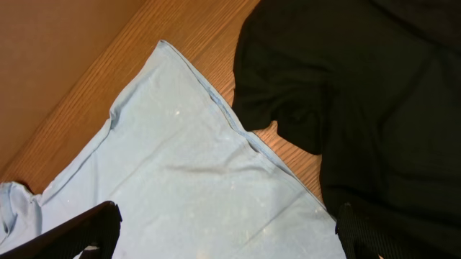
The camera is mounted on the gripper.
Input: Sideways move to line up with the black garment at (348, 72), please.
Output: 17.9 cm to the right, roughly.
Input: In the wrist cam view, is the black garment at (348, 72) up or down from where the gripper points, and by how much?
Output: Moving 0.3 cm up aligns it.
